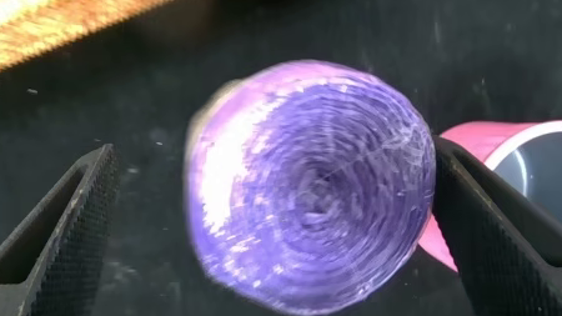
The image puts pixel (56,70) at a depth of 0.177 meters.
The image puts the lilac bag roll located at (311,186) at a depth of 0.097 meters.
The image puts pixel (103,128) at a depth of 0.186 meters.
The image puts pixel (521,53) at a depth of 0.233 meters.
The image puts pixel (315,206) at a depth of 0.098 meters.
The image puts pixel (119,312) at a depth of 0.198 meters.
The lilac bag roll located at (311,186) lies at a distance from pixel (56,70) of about 0.145 meters.
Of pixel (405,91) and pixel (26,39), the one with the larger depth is pixel (405,91).
